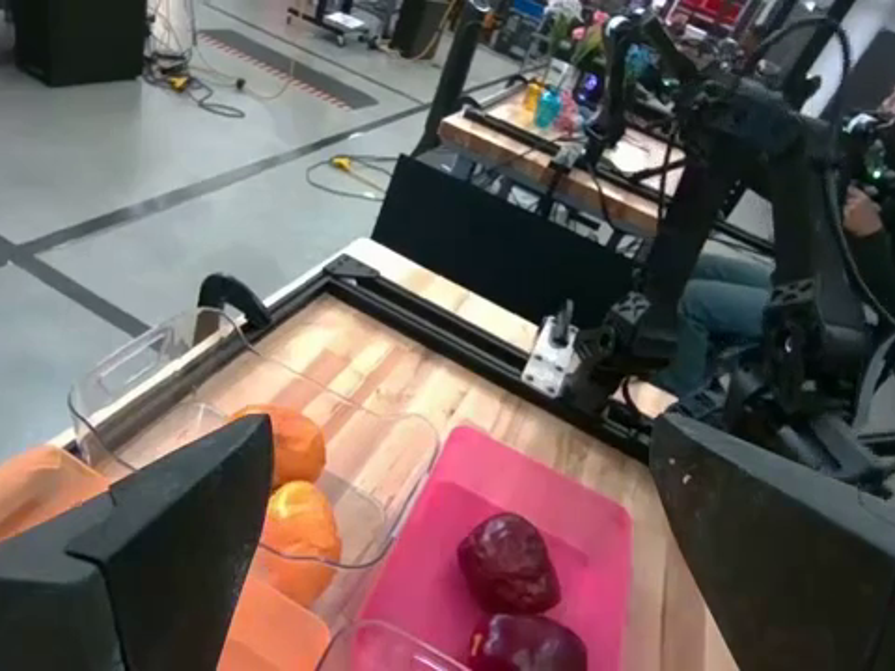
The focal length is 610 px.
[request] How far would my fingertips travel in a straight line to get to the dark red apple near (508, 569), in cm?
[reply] The dark red apple near (508, 569) lies roughly 41 centimeters from the fingertips.
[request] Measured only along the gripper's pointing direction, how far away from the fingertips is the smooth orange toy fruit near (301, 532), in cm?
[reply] Along the tool axis, the smooth orange toy fruit near (301, 532) sits beyond the tool tip by 27 centimeters.
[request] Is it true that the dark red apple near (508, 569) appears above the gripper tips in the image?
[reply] No.
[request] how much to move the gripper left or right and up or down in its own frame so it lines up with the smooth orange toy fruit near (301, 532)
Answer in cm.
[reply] To line the gripper up with the smooth orange toy fruit near (301, 532) in its own frame, it should move 9 centimeters to the left and 23 centimeters down.
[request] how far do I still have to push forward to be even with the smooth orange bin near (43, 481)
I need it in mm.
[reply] Depth-wise, along the approach, the smooth orange bin near (43, 481) lies in front of the fingers by 276 millimeters.
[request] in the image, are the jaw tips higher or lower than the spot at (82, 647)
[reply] The jaw tips are higher in the image.
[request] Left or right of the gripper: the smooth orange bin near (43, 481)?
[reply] To line up with the smooth orange bin near (43, 481), the gripper must shift left.
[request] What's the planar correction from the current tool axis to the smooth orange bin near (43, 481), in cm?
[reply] In the gripper's own frame, pointing the fingers straight at the smooth orange bin near (43, 481) calls for a shift of 28 centimeters to the left and 19 centimeters down.
